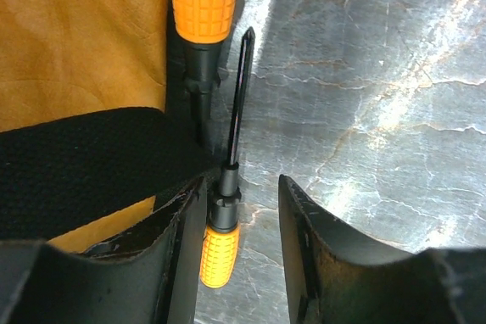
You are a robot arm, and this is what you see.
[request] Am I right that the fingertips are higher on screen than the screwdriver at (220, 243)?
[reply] Yes
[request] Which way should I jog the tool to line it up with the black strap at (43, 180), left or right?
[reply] Left
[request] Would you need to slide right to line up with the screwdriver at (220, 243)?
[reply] No
